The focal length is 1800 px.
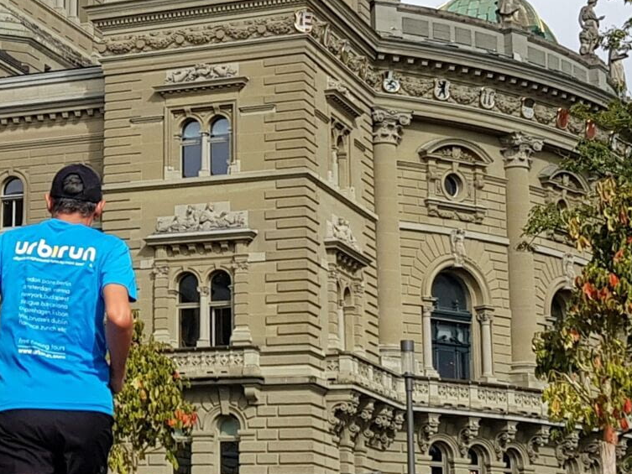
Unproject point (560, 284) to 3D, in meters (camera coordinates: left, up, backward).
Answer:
(-7.99, -1.56, -59.17)

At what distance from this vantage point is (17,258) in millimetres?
8315

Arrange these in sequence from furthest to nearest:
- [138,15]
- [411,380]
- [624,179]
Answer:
[138,15] > [411,380] > [624,179]

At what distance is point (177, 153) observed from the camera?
5116cm

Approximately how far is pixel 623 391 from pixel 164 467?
69.6ft

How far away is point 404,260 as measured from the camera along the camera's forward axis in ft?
183

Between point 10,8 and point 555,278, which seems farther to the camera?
point 10,8

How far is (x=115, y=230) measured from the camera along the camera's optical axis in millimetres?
51284

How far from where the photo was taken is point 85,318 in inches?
324

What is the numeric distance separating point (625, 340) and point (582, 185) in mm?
26995

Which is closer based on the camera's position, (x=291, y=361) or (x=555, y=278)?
(x=291, y=361)

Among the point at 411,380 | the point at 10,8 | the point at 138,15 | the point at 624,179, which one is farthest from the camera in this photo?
the point at 10,8

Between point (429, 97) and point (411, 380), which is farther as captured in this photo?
point (429, 97)

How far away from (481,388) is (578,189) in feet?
26.4

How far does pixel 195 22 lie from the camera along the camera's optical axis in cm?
5159

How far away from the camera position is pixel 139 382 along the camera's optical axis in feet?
127

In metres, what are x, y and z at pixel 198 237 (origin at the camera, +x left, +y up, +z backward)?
(3.26, -0.02, -49.93)

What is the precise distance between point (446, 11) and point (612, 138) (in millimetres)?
19334

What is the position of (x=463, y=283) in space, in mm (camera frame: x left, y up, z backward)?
(-4704, -1492, -57574)

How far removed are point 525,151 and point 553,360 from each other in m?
27.0

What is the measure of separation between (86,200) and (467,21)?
166 feet

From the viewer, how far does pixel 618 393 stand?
31.0 meters

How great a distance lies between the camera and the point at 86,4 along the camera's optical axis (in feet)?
254
